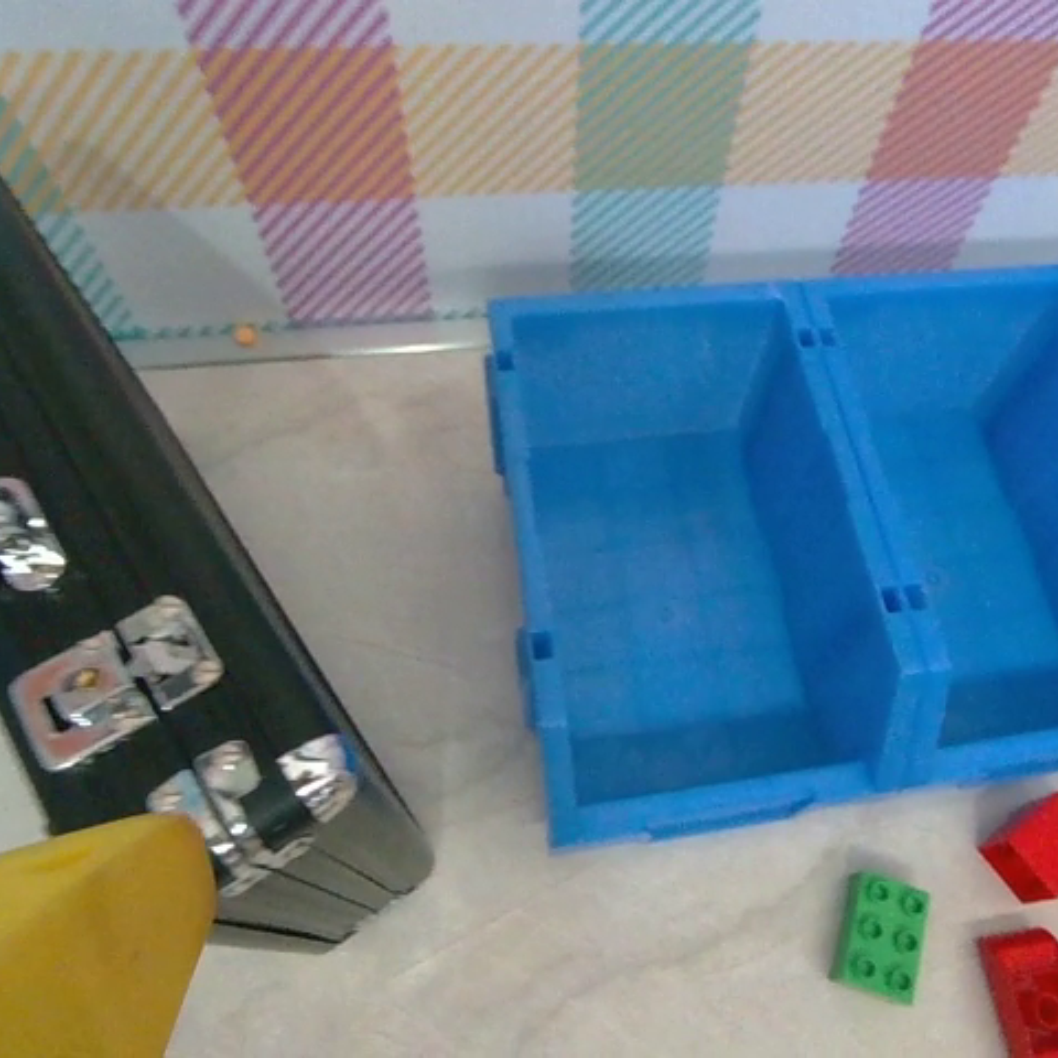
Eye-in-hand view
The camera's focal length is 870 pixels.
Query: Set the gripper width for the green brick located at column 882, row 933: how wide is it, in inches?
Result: 1.4 in.
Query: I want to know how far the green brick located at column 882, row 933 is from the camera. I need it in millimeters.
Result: 376 mm.
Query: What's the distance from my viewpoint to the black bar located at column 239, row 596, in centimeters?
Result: 22.2 cm.
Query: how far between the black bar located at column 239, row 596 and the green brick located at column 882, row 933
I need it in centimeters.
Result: 30.6 cm.
